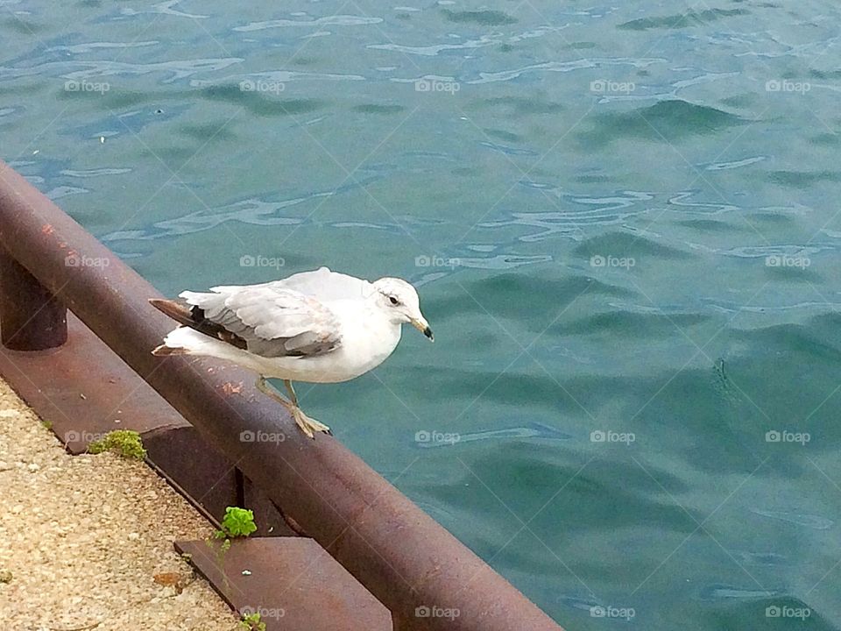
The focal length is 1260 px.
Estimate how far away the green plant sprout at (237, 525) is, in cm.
333.4
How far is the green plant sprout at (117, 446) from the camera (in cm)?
375.0
